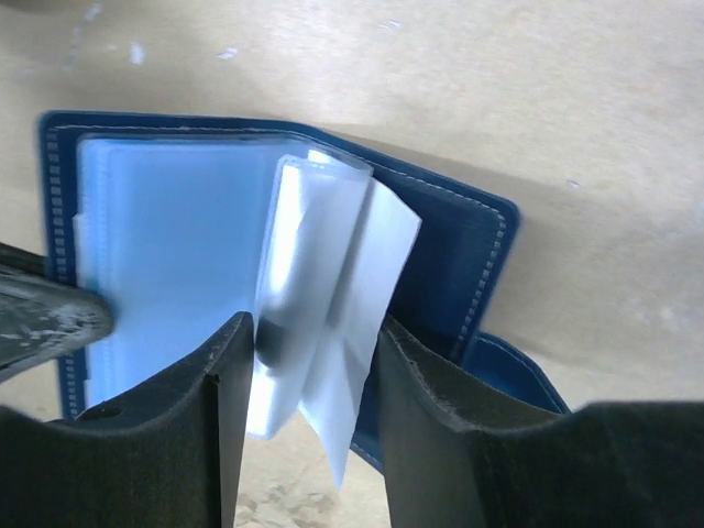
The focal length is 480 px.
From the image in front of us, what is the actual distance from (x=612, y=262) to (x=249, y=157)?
0.11 meters

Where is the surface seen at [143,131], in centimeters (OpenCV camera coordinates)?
(-5.6, -3.6, 12.5)

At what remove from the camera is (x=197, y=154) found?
128 millimetres

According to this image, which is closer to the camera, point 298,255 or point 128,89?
point 298,255

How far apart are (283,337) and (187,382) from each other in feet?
0.19

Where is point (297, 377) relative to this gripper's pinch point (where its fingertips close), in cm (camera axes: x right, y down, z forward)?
(-0.5, 1.9, 0.3)

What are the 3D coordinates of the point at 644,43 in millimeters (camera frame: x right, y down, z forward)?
(75, -57, 129)

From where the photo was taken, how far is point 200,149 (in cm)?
12.8

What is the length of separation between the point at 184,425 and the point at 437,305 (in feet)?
0.31

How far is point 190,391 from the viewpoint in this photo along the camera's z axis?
82mm

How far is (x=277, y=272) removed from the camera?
13.6 cm

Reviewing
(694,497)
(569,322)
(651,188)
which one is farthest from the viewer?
(569,322)

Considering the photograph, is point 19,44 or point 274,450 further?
point 274,450

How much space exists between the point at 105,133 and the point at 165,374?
2.68 inches

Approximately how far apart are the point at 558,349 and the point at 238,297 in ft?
0.36

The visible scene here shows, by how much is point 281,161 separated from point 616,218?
100mm

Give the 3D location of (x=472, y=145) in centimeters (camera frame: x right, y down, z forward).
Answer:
(3.6, -3.6, 14.9)

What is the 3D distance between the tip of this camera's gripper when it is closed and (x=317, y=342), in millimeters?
7

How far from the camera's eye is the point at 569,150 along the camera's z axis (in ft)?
0.47

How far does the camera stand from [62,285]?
5.07 inches

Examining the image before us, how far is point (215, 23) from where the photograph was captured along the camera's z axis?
0.509 ft

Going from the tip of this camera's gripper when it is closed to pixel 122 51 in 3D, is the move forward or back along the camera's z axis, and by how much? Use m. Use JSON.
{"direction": "forward", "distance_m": 0.018}

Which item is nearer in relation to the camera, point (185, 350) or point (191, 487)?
point (191, 487)

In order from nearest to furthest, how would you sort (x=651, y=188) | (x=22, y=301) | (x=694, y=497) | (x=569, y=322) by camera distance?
(x=694, y=497)
(x=22, y=301)
(x=651, y=188)
(x=569, y=322)

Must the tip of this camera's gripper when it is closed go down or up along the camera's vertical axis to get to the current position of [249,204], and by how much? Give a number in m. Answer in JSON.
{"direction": "up", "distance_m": 0.035}

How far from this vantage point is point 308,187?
127 millimetres

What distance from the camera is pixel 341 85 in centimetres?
15.2
